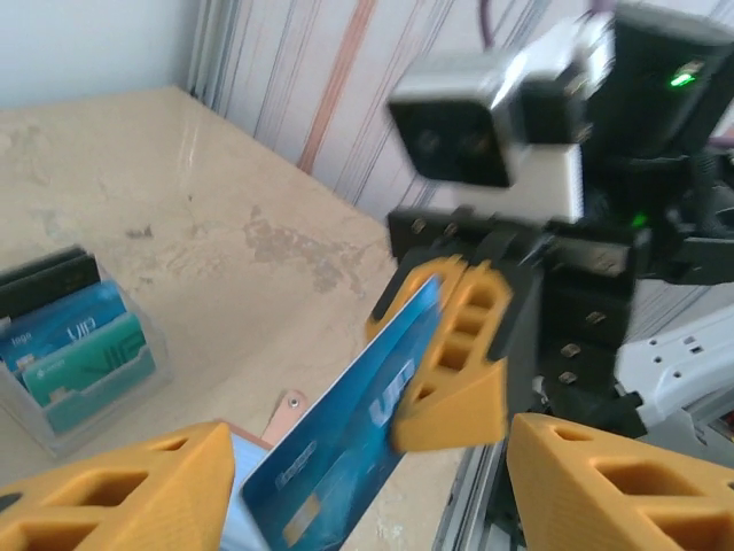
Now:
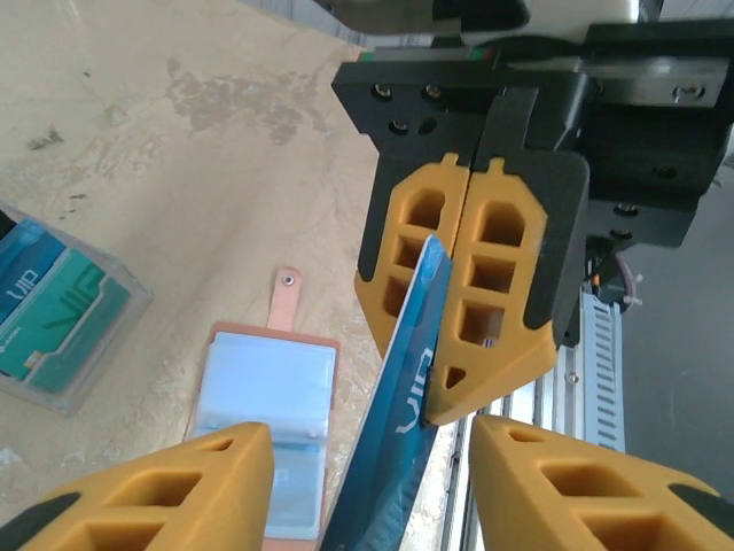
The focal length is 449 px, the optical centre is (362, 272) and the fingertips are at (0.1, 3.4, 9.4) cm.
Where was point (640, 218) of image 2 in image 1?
[581, 360]
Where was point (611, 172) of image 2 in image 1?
[561, 320]
